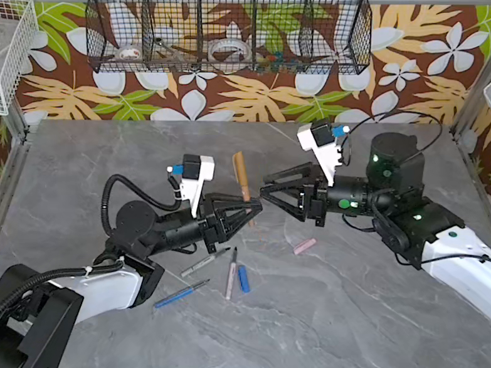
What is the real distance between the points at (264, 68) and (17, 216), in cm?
65.5
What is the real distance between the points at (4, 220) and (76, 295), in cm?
66.1
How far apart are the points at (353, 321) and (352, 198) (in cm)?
36.0
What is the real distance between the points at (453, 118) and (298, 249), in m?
0.618
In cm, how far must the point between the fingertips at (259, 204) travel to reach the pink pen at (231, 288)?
27.6
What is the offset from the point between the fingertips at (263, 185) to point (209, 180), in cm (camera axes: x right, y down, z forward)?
-8.5, -0.9, -2.5
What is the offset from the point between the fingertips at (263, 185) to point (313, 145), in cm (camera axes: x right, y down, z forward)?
6.3, -5.9, -6.8
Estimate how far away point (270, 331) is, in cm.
88.9
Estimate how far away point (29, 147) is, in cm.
121.9
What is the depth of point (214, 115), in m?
1.243
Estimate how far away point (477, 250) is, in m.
0.542
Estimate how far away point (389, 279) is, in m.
0.959
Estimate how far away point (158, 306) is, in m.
0.919
